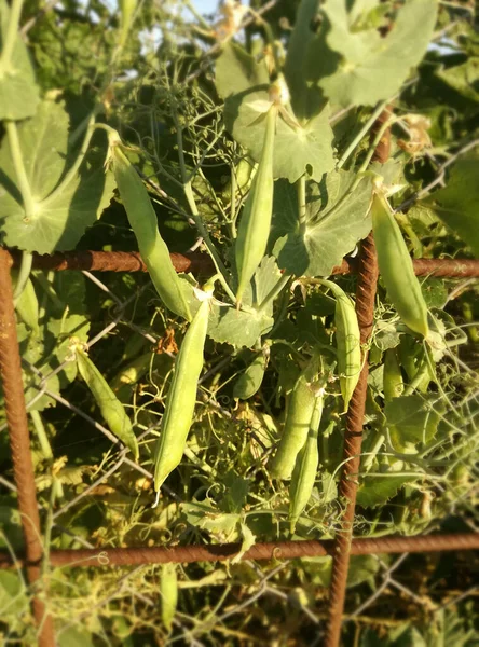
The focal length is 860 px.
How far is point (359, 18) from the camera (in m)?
0.29
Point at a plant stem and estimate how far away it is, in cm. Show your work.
Location: (195, 210)
Edges: (174, 107), (232, 301)
Apparent size = sqrt((232 - 174)^2 + (301 - 107)^2) = 202 px
Real size ≈ 8.6 cm
Depth = focal length * real size / apparent size = 860 * 8.6 / 202 = 36.6 cm
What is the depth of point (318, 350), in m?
0.39
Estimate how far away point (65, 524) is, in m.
0.48
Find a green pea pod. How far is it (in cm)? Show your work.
Location: (182, 397)
Edges: (156, 490), (206, 293)
Apparent size = sqrt((206 - 156)^2 + (490 - 293)^2) = 203 px
Real size ≈ 8.4 cm
Depth = focal length * real size / apparent size = 860 * 8.4 / 203 = 35.6 cm
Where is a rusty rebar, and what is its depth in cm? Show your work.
Location: (351, 442)
Edges: (331, 646), (370, 235)
Apparent size = sqrt((370 - 331)^2 + (646 - 235)^2) = 413 px
Real size ≈ 20.1 cm
Depth = focal length * real size / apparent size = 860 * 20.1 / 413 = 41.9 cm
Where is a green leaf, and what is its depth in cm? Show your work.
Location: (252, 125)
Edges: (217, 62), (322, 175)
Apparent size = sqrt((322 - 217)^2 + (175 - 62)^2) = 154 px
Real size ≈ 5.9 cm
Depth = focal length * real size / apparent size = 860 * 5.9 / 154 = 32.9 cm
